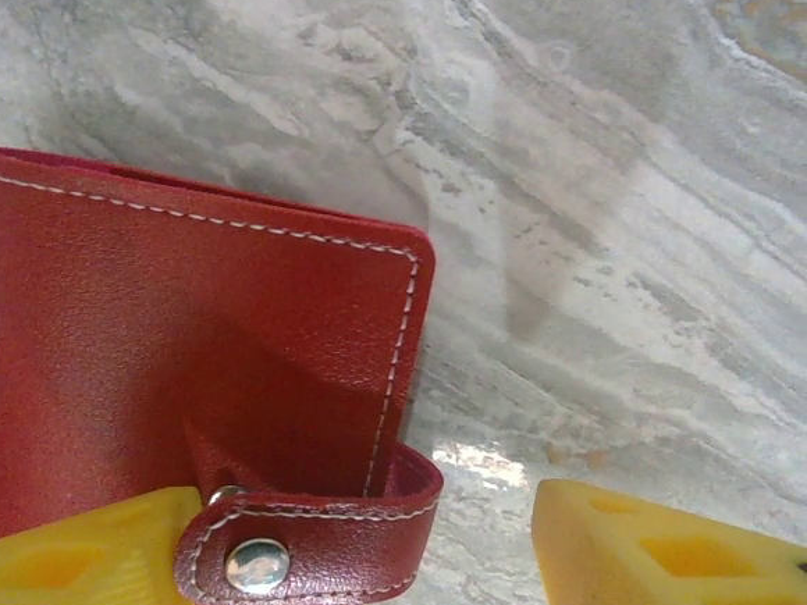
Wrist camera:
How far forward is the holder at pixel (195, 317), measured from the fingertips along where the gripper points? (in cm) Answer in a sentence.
The forward offset of the holder at pixel (195, 317) from the gripper's fingertips along the tool axis is 0.6 centimetres.
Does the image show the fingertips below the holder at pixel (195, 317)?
Yes.
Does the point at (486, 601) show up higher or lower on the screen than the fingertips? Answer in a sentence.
The point at (486, 601) is lower in the image.
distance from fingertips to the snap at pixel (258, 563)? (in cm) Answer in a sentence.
Distance from the claw tips to the snap at pixel (258, 563) is estimated at 2.1 centimetres.
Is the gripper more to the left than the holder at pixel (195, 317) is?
No.
